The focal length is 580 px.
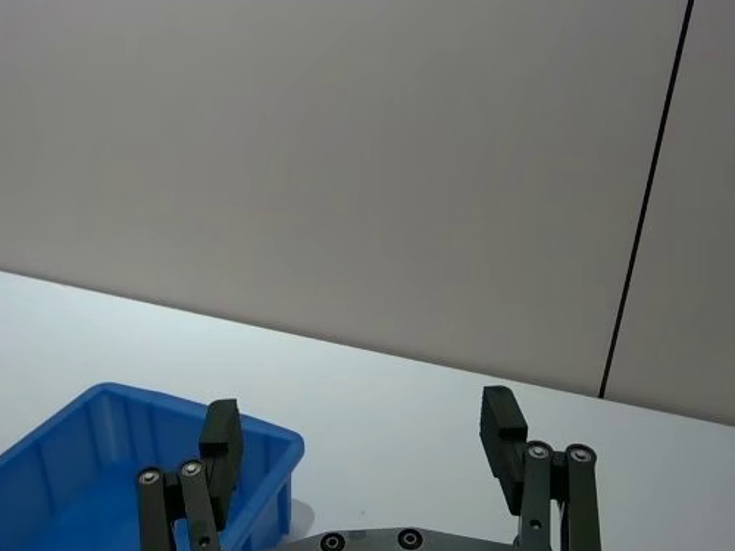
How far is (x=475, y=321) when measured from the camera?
0.595 m

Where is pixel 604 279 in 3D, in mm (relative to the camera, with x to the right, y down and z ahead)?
(216, 4, 534)

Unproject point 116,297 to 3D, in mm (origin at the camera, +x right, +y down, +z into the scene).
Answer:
(-324, 29, 736)

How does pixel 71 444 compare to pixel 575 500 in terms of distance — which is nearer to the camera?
pixel 575 500

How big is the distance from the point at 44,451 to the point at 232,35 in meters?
0.411

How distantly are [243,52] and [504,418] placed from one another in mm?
515

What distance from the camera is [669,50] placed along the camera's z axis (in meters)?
0.452

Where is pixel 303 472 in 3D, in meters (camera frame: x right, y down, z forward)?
(-0.052, 0.160, 0.471)

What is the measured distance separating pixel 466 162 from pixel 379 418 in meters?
0.249

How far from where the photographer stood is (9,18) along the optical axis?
64.0 centimetres

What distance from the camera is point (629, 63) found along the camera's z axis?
464 mm

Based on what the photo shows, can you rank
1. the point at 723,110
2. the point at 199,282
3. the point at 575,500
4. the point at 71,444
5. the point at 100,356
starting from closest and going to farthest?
the point at 575,500
the point at 71,444
the point at 723,110
the point at 100,356
the point at 199,282

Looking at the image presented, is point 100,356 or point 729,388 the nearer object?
point 729,388

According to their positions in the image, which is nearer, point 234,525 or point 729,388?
point 234,525

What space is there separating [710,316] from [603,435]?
14.0 centimetres

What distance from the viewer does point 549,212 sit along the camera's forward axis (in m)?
0.529

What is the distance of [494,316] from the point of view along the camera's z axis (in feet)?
1.924

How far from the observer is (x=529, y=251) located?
0.549 meters

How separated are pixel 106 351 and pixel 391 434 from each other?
325 mm

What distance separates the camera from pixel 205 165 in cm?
63.4

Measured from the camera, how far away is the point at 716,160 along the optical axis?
47.0 cm

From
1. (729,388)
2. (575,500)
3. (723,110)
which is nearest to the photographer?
(575,500)

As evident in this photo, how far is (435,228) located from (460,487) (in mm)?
240
